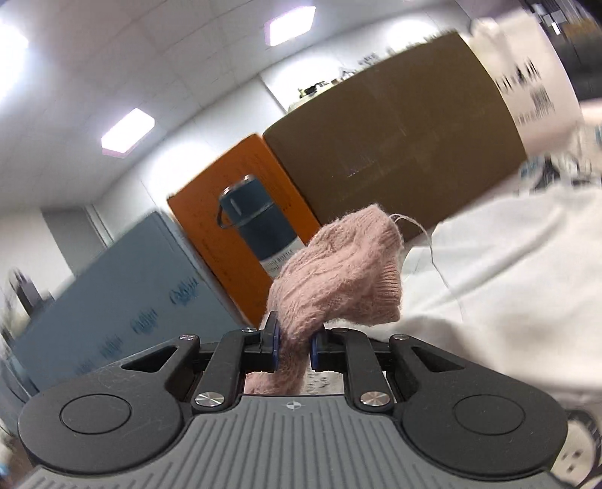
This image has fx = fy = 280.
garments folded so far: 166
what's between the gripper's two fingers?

a pink, knit-looking piece of fabric is between them.

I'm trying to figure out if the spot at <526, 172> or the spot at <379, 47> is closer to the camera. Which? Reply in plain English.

Of the spot at <526, 172> and the spot at <379, 47>, the shallower in depth is the spot at <526, 172>.

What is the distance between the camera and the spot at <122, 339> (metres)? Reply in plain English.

Seen from the camera, the spot at <122, 339> lies at a depth of 0.389m.

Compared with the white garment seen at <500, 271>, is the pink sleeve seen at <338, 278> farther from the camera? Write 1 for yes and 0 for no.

0

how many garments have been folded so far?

166 garments have been folded so far.

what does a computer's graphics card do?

it renders the images and video that get shown on the screen.

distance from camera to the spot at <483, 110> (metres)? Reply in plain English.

The camera is separated from the spot at <483, 110> by 0.355m.

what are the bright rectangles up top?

they're ceiling lights.

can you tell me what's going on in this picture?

a black and grey gripper is holding a piece of pink knit fabric, with several boxes and some white cloth behind it under a ceiling with bright lights.

